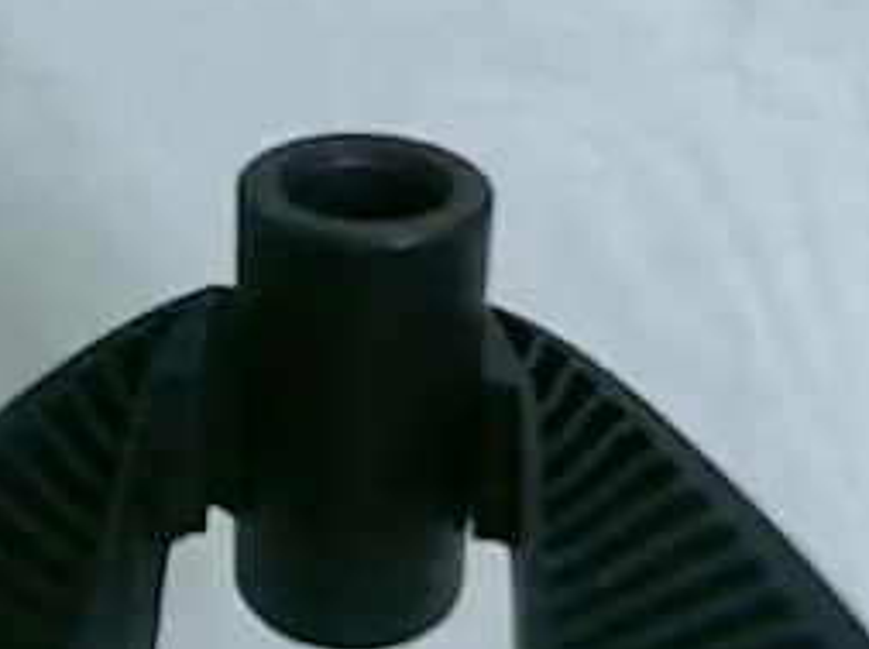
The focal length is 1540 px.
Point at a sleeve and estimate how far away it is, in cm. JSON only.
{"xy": [362, 235], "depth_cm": 11.9}
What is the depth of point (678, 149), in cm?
20.3
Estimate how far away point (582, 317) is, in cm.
19.7
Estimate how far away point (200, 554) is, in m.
0.188
